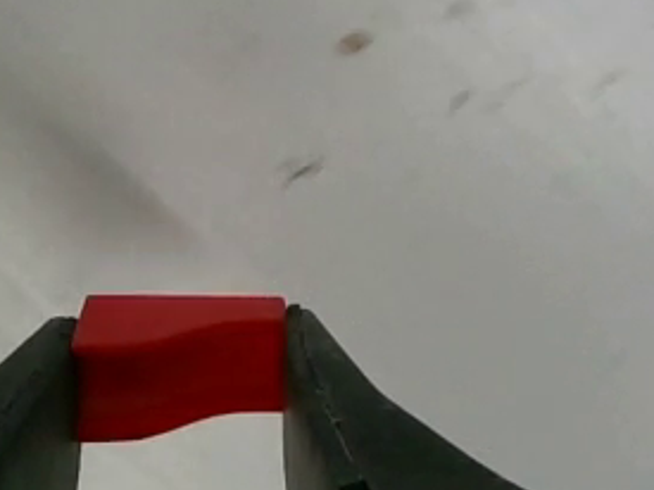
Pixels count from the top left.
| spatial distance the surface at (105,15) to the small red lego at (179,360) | 0.075 m. |
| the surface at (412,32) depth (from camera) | 0.186 m. |
